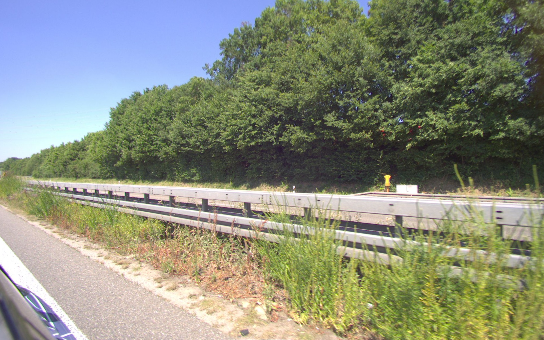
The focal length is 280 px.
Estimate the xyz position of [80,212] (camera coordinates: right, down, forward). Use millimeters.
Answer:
(-6095, 1386, 9179)

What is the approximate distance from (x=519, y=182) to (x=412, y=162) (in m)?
6.85

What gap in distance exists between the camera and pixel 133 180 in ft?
196

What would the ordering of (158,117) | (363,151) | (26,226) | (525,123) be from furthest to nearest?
(158,117)
(363,151)
(525,123)
(26,226)

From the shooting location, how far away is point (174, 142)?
43.5 meters

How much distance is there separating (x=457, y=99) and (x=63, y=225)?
22991 millimetres

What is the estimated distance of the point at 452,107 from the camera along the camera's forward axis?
21.5 meters

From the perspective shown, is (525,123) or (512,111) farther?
(512,111)

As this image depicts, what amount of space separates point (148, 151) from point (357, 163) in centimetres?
3657

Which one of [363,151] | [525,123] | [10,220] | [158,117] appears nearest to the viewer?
[10,220]

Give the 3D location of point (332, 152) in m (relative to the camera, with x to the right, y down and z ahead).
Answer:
(6.45, -1.64, 28.36)

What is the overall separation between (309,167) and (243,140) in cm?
960

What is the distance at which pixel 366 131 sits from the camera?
25.0 metres

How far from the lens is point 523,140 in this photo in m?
19.7

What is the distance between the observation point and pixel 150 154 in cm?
4868

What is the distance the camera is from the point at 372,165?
25.9m

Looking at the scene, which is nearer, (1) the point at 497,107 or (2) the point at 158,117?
(1) the point at 497,107

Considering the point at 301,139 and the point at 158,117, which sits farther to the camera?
the point at 158,117

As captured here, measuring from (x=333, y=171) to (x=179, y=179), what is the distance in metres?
28.6

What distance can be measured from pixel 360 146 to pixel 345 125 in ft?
19.9

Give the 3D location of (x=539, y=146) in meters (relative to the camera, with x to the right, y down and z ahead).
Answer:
(18.57, -1.49, 19.30)

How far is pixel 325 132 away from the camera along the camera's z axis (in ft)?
84.3

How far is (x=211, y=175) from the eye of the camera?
40793 millimetres
